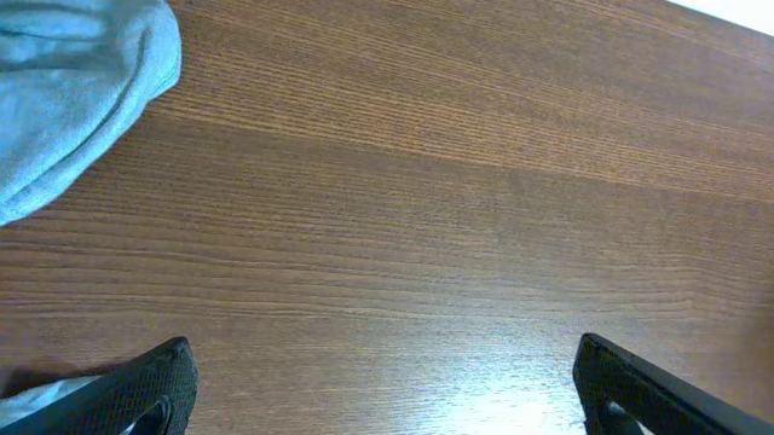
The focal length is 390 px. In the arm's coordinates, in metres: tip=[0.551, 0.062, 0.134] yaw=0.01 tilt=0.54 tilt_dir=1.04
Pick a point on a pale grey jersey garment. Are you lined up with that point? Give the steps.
Pale grey jersey garment: at (90, 50)
Spot straight below the gripper: (316, 274)
Error right in the image ≈ -0.111 m
Error up in the image ≈ 0.113 m
Image right, in the arm's axes = (cos(yaw), sin(yaw)) = (cos(0.01), sin(0.01)) = (1.000, 0.010)
Image up, in the arm's axes = (-sin(yaw), cos(yaw)) = (-0.010, 1.000)
Move = error right · image right + error up · image up = -0.111 · (1.000, 0.010) + 0.113 · (-0.010, 1.000) = (-0.112, 0.112) m
New position = tip + move = (0.551, 0.062) + (-0.112, 0.112) = (0.439, 0.174) m
Distance to move = √((-0.112)² + 0.112²) = 0.158 m
Lined up (within 0.02 m)? 0.158 ≥ 0.02, so no
